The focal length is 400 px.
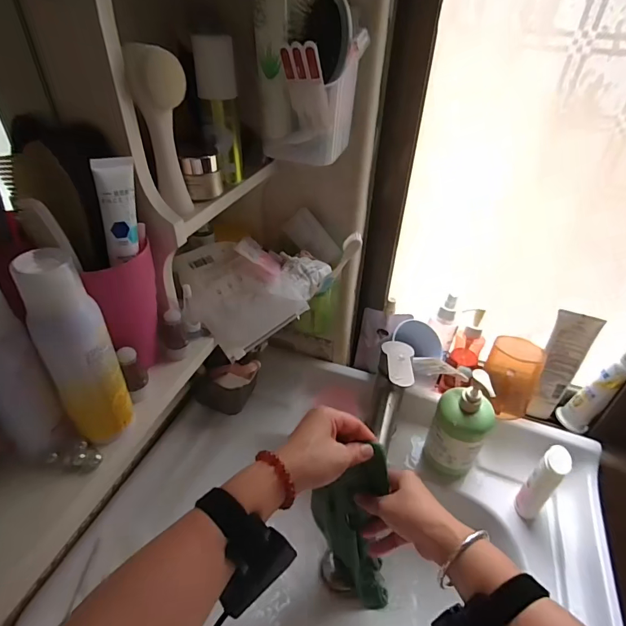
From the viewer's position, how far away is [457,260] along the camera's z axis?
618 mm

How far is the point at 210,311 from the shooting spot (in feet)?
1.403

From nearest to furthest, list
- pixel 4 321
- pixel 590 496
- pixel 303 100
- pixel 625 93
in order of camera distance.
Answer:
pixel 4 321, pixel 303 100, pixel 625 93, pixel 590 496

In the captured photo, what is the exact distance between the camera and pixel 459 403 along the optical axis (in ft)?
1.746

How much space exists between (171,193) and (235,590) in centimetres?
34.6

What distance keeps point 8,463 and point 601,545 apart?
0.654m

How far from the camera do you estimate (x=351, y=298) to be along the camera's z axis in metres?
0.614

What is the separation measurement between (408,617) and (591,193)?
0.613m

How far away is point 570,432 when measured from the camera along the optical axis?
60.3 cm

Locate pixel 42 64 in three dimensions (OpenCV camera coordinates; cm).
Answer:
(-19.8, -18.3, 29.2)

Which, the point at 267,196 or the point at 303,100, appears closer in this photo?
the point at 303,100

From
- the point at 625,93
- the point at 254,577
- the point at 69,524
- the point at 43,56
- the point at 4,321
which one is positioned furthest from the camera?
the point at 69,524

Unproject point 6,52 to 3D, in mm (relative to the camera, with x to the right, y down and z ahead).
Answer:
(-223, -190, 290)

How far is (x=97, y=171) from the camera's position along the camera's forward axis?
11.01 inches

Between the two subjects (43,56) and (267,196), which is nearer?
(43,56)

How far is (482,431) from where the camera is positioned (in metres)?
0.521

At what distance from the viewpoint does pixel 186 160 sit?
0.371 metres

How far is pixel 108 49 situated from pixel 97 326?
18.9 cm

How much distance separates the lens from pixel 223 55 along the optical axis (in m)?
0.366

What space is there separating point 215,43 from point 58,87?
139mm

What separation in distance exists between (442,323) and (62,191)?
1.727 ft

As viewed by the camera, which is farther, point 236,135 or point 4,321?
point 236,135

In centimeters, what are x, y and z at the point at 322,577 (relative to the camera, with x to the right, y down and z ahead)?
(1.4, 38.9, 58.7)
